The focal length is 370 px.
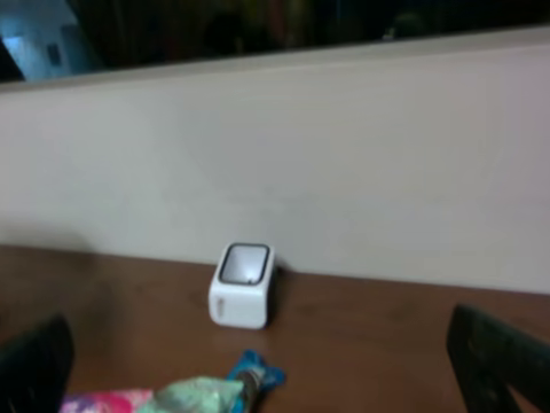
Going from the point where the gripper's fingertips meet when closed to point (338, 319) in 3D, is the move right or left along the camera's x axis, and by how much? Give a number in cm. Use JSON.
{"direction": "right", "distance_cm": 10.0}

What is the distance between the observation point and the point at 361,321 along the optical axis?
55.1 centimetres

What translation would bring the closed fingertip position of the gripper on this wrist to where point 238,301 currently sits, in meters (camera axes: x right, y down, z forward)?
(-0.047, 0.102, 0.443)

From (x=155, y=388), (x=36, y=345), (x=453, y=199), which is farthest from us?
(x=453, y=199)

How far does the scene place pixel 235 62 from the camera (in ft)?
1.917

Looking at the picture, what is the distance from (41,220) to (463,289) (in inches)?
34.12

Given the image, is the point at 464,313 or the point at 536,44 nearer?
the point at 464,313

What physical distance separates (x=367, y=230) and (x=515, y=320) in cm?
23.4

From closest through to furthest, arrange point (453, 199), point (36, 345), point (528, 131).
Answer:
point (36, 345) < point (528, 131) < point (453, 199)

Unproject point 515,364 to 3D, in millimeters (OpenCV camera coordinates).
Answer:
(47, 31, 75)

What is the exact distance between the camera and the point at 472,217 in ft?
1.861

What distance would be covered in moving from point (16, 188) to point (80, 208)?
0.580 ft

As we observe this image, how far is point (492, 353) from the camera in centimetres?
8.1

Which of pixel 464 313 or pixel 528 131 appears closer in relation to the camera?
pixel 464 313

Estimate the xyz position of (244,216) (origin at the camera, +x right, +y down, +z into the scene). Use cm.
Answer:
(-5.6, 1.7, 67.1)

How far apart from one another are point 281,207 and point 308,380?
0.928 feet

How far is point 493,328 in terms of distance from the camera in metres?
0.081

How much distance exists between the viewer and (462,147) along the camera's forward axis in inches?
21.03

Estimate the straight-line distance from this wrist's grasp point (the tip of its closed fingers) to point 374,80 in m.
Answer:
0.505

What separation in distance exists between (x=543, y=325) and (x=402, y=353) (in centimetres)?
20.1

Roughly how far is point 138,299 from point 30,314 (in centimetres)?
18.8

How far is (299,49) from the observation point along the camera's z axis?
1.988ft

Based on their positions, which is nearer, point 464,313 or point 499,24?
point 464,313

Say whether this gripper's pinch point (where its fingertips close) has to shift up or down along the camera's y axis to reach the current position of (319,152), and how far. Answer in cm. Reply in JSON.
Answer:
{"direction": "up", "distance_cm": 12.0}

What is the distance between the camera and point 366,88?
0.537m

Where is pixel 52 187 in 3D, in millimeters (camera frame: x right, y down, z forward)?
(-482, -41, 772)

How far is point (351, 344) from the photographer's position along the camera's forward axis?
1.677ft
